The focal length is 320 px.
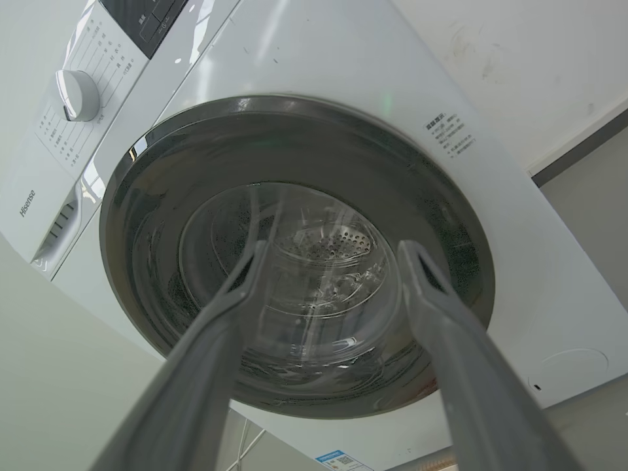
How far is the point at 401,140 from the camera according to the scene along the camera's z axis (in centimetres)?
29.7

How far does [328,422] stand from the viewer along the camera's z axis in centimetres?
61.5

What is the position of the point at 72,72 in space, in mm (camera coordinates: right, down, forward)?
(-293, -198, 394)

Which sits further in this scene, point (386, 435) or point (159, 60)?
point (386, 435)

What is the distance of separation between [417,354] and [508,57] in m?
0.746

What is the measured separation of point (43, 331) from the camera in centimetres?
123.8

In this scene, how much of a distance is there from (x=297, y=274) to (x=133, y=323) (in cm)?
25.6

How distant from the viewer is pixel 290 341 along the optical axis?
0.555 meters

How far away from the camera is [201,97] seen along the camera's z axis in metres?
0.370

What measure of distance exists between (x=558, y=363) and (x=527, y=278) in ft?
0.577

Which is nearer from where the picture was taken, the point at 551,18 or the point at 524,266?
the point at 524,266

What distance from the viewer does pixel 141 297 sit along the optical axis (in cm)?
47.9

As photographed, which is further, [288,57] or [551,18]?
[551,18]

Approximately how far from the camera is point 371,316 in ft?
1.622

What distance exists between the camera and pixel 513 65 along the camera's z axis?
75.2 cm

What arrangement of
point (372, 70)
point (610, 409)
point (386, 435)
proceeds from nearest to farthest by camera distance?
point (372, 70), point (610, 409), point (386, 435)

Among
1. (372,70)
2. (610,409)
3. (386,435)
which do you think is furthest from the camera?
(386,435)

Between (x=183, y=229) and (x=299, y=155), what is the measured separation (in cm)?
21.0

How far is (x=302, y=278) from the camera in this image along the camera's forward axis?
1.690ft

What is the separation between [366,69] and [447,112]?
0.090 m

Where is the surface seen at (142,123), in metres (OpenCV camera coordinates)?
(-0.212, -0.139, 0.407)

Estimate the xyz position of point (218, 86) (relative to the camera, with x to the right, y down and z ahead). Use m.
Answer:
(-0.105, -0.165, 0.359)

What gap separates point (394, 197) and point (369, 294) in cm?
20.9
